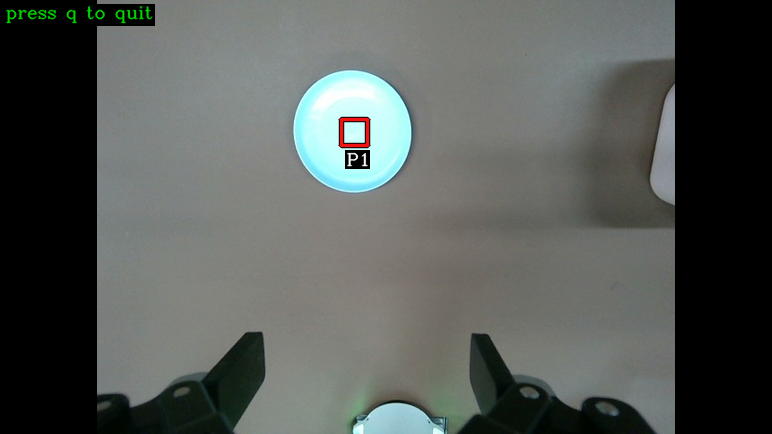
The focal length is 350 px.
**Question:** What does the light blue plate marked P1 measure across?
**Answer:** 18.6cm.

